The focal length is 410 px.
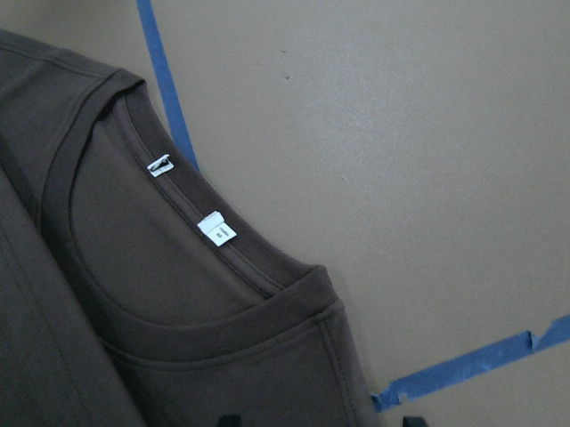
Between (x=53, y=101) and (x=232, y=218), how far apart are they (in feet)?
0.502

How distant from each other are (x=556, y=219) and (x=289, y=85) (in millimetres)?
165

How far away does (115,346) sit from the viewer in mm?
208

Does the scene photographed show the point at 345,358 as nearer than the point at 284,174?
Yes

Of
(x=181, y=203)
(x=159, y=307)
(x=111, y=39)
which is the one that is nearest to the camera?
(x=159, y=307)

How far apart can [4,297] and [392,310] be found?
0.677 ft

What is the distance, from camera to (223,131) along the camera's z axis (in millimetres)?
250

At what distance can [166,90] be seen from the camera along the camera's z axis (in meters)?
0.267

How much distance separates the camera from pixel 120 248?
8.96 inches

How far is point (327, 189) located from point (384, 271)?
5.4 centimetres

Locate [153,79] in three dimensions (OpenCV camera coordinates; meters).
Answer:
(-0.087, -0.087, 0.271)

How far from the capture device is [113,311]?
8.43 inches

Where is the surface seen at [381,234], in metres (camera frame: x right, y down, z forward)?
(0.050, 0.012, 0.215)

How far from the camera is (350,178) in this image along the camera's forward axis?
22.9cm

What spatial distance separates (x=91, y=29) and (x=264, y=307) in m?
0.237

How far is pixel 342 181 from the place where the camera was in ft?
0.751

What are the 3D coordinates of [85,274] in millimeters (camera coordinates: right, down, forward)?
(-109, 34, 224)

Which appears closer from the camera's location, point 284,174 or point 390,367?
point 390,367

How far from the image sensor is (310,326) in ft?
0.658

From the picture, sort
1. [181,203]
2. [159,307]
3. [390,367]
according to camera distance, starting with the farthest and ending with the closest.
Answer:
[181,203] → [159,307] → [390,367]

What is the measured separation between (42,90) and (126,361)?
193 mm

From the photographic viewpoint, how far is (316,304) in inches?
7.99

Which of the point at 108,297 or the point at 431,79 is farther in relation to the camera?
the point at 431,79
